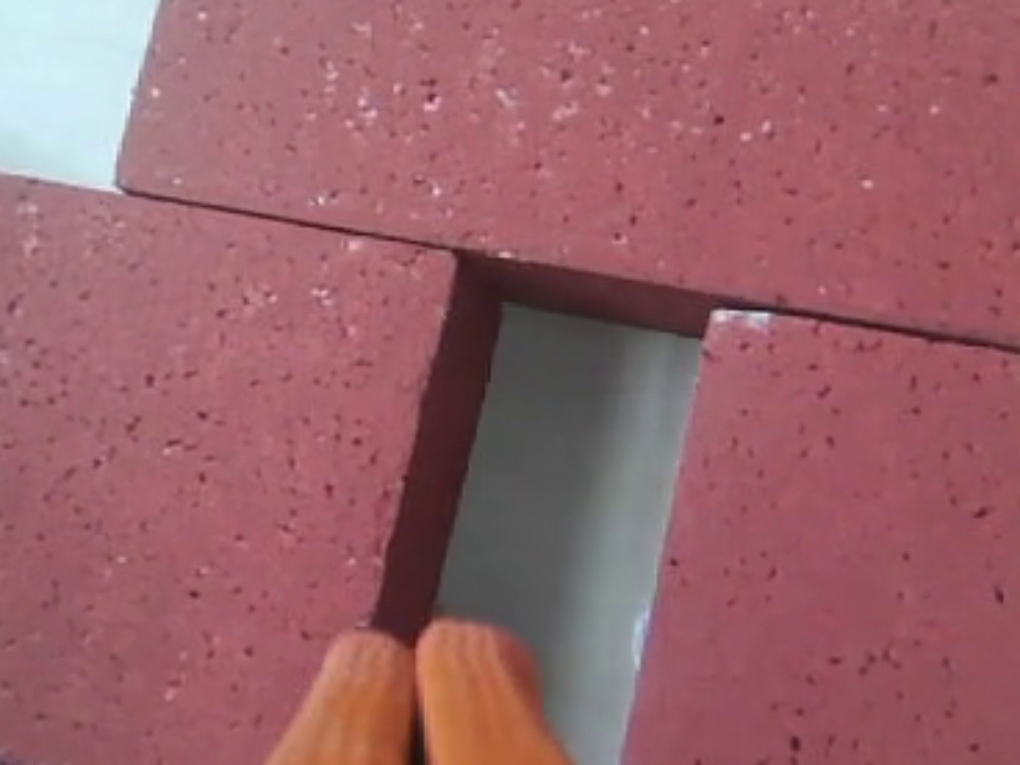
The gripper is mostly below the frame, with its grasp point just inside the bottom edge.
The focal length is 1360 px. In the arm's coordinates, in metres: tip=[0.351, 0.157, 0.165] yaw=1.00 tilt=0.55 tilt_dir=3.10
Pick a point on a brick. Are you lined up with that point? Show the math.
Brick: at (977, 705)
Spot straight below the gripper: (632, 627)
Offset right in the image ≈ 0.058 m
Offset up in the image ≈ -0.010 m
Image right, in the arm's axes = (cos(yaw), sin(yaw)) = (cos(1.00), sin(1.00)) = (0.540, 0.841)
Image up, in the arm's axes = (-sin(yaw), cos(yaw)) = (-0.841, 0.540)
Move = offset right × image right + offset up × image up = 0.058 × (0.540, 0.841) + (-0.010) × (-0.841, 0.540) = (0.040, 0.043) m
Goal = tip + move = (0.351, 0.157) + (0.040, 0.043) = (0.391, 0.200) m
Distance to move = √(0.040² + 0.043²) = 0.059 m
Lined up (within 0.02 m)? 0.059 ≥ 0.02, so no
